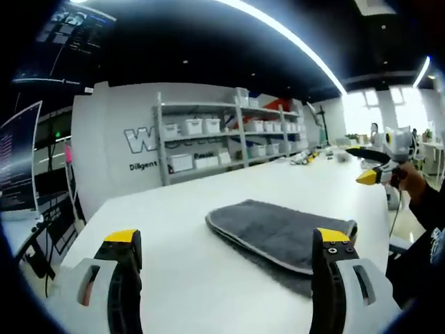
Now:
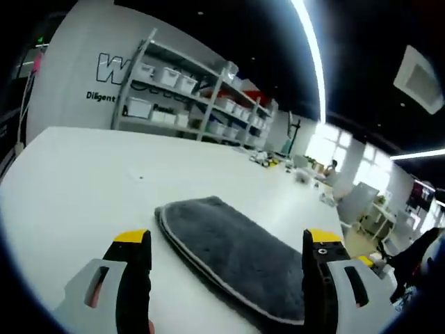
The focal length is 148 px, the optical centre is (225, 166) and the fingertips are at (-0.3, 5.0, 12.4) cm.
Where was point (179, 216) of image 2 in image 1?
[220, 215]
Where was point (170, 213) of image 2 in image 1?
[213, 215]
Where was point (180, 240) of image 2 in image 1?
[221, 227]
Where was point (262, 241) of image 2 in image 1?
[287, 217]
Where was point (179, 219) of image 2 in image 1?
[220, 217]
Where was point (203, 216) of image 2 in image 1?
[238, 211]
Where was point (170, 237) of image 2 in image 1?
[214, 228]
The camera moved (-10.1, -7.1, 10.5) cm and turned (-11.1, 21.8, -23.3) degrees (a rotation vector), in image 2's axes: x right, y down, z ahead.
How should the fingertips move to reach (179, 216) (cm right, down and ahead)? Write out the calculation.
Match in image 1: (220, 215)
Lens distortion: small
Without the rotation = (220, 215) rotated by (11.1, -21.8, 23.3) degrees = (148, 171)
Parallax in y = 171 − 216 = -45 px
Pixels from centre = 171 − 166 = 5 px
Depth = (focal length × move down − pixels from centre × move ahead) ÷ parallax = (148 × (-7.1) − 5 × 10.5) ÷ (-45) = (-1050.8 − 52.5) ÷ (-45) = -1103.3 ÷ (-45) = 24.5 cm
Right of the camera ≈ -8.1 cm
Down from the camera ≈ 8.9 cm
From the fingertips = (right, down, depth) − fingertips = (-8.1, 8.9, 24.5) − (-0.3, 5.0, 12.4) = (-7.8, 3.9, 12.1) cm
Is that point where the fingertips would close? no
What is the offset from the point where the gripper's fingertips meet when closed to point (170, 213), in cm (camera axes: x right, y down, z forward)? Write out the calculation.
Match in image 1: (213, 215)
Lens distortion: small
Without the rotation = (213, 215) rotated by (11.1, -21.8, 23.3) degrees = (140, 168)
Parallax in y = 168 − 213 = -45 px
Pixels from centre = 168 − 166 = 2 px
Depth = (focal length × move down − pixels from centre × move ahead) ÷ parallax = (148 × (-7.1) − 2 × 10.5) ÷ (-45) = (-1050.8 − 21) ÷ (-45) = -1071.8 ÷ (-45) = 23.8 cm
Right of the camera ≈ -9.7 cm
Down from the camera ≈ 8.4 cm
From the fingertips = (right, down, depth) − fingertips = (-9.7, 8.4, 23.8) − (-0.3, 5.0, 12.4) = (-9.4, 3.4, 11.4) cm
Is that point where the fingertips would close? no
